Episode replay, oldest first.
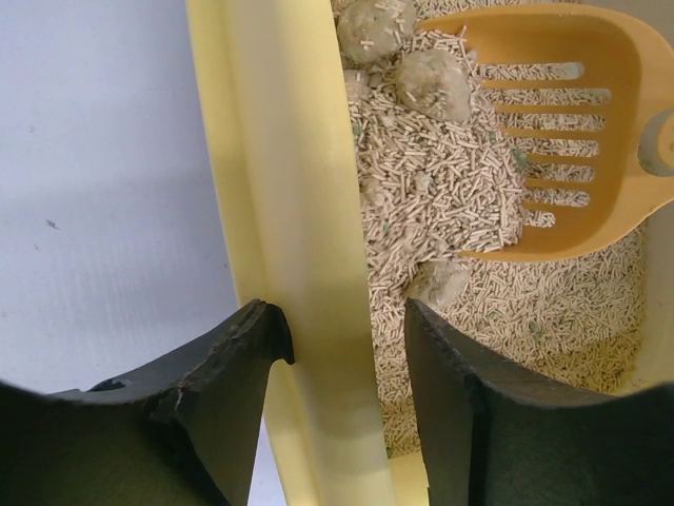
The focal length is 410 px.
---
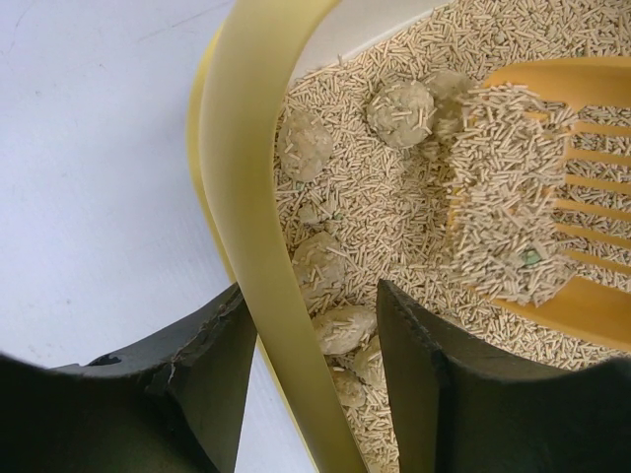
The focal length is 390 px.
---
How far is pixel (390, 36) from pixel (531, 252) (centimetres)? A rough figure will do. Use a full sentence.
Measured point to point, pixel (390, 36) and pixel (531, 252) are 13 cm apart.
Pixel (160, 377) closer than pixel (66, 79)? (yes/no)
Yes.
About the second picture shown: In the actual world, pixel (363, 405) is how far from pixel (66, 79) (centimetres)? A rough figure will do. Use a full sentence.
distance from pixel (363, 405) to pixel (66, 79) is roughly 24 cm
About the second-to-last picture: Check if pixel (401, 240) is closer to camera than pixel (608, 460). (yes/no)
No.
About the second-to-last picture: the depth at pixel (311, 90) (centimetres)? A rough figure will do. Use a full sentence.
Pixel (311, 90) lies at roughly 11 cm from the camera.
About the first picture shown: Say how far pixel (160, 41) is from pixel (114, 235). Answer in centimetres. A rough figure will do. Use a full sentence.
The distance of pixel (160, 41) from pixel (114, 235) is about 11 cm.
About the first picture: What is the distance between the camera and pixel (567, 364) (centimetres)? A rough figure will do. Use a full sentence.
From where the picture was taken, pixel (567, 364) is about 26 cm away.
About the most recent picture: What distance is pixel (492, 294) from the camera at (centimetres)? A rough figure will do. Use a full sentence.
In camera coordinates, pixel (492, 294) has a depth of 20 cm.
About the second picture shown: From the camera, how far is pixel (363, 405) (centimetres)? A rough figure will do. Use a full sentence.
From where the picture was taken, pixel (363, 405) is about 19 cm away.
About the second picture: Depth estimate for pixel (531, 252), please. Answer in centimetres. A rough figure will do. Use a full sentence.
The distance from the camera to pixel (531, 252) is 20 cm.
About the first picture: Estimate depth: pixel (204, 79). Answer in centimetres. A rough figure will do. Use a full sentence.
In camera coordinates, pixel (204, 79) has a depth of 13 cm.
